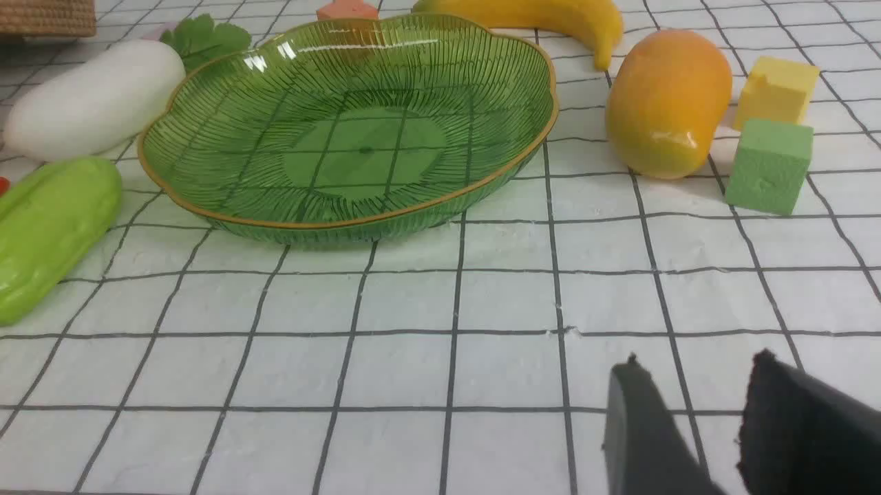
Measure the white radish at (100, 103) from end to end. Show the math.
True size: about 12.3 cm
Endpoints: (13, 150), (180, 60)
Apparent size = sqrt((180 - 13)^2 + (150 - 60)^2) = 190 px
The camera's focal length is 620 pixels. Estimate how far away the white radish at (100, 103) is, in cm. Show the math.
Depth = focal length * true size / apparent size = 620 * 12.3 / 190 = 40.1 cm
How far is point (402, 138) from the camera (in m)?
0.415
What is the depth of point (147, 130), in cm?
37.3
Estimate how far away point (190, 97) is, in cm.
41.4
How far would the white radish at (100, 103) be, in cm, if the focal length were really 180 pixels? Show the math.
Depth = focal length * true size / apparent size = 180 * 12.3 / 190 = 11.7 cm
